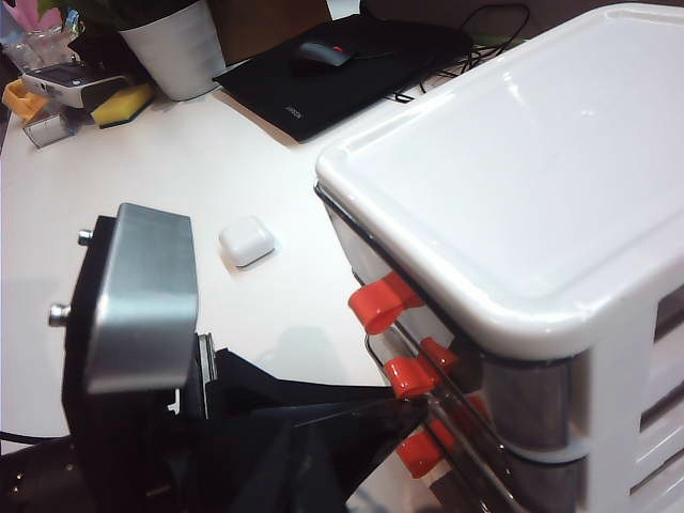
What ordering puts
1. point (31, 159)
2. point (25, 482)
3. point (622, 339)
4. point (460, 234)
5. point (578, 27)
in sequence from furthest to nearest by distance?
point (31, 159), point (578, 27), point (25, 482), point (460, 234), point (622, 339)

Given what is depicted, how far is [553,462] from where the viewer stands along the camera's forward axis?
0.138 m

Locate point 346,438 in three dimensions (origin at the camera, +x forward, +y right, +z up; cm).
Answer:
(17.7, -0.1, -6.7)

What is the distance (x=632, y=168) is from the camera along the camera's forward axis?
0.137 metres

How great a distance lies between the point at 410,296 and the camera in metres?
0.158

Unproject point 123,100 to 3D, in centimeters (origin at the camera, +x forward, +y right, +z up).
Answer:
(89.8, -41.3, 28.3)

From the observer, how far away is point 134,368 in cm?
11.9

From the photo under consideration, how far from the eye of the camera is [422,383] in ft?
0.641

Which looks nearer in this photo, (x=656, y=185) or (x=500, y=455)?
(x=656, y=185)

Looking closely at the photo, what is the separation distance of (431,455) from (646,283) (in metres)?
0.153

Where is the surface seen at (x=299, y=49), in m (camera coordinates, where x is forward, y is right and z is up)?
(0.715, -0.071, 0.301)

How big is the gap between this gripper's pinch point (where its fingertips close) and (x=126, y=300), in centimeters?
5.7

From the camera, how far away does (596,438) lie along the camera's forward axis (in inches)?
5.21

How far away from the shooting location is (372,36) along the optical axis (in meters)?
0.750

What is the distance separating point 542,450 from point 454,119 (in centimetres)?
12.1

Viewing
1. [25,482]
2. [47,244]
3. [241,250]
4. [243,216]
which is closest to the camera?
[25,482]

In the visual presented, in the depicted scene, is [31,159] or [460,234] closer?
[460,234]

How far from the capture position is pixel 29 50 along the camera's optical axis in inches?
45.26

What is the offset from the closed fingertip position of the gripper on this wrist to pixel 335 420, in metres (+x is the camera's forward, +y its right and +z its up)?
(0.079, 0.004, -0.022)

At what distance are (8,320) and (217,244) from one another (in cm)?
22.2

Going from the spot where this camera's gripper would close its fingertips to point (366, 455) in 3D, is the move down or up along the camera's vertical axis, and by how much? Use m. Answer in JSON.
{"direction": "down", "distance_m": 0.037}

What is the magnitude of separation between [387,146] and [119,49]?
36.95 inches

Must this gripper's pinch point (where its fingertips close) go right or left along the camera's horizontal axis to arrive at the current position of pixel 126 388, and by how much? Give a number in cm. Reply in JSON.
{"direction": "left", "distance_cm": 4.6}

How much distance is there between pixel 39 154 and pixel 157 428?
2.970ft

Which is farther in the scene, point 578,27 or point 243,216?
point 243,216

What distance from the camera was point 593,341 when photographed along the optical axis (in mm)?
107

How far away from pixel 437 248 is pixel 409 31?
67.1 cm
